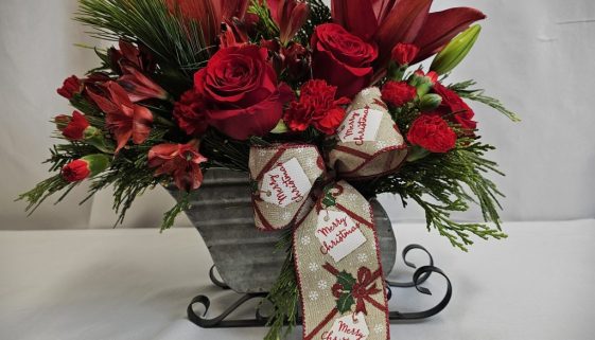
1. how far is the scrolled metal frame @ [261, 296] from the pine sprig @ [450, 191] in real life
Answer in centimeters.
20.0
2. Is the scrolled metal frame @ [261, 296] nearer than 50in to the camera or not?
Yes.
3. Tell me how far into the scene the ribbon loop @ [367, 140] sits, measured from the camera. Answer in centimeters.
51.4
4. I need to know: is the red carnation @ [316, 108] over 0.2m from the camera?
Yes.
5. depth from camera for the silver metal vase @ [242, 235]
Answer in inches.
23.0
